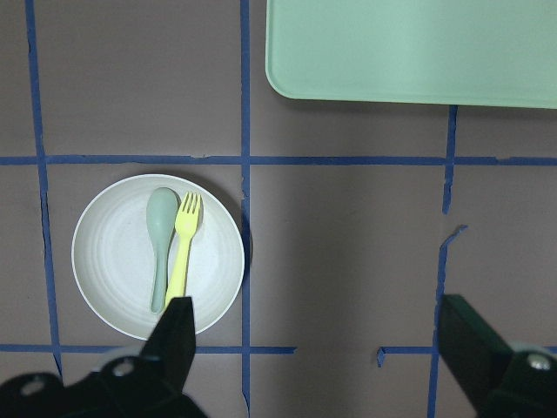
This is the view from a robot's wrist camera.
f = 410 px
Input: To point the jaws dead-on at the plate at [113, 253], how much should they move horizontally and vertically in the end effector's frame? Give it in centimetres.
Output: Left by 22.6 centimeters, down by 8.4 centimeters
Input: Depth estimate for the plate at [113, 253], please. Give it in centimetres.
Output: Around 49.0 centimeters
